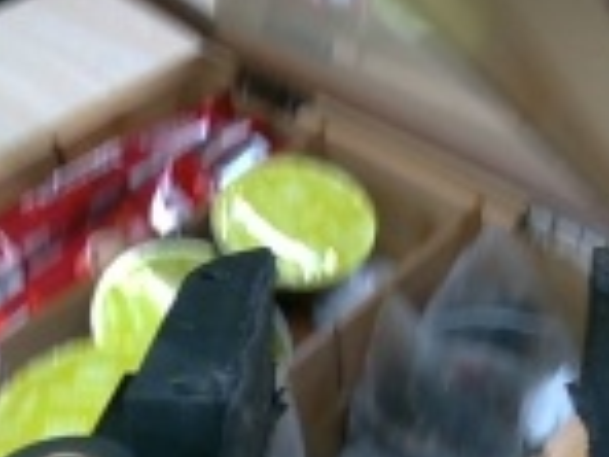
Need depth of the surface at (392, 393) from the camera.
about 24.2 centimeters
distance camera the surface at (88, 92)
about 49.5 centimeters
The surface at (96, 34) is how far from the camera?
about 54.4 centimeters
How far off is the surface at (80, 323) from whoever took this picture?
about 27.1 centimeters
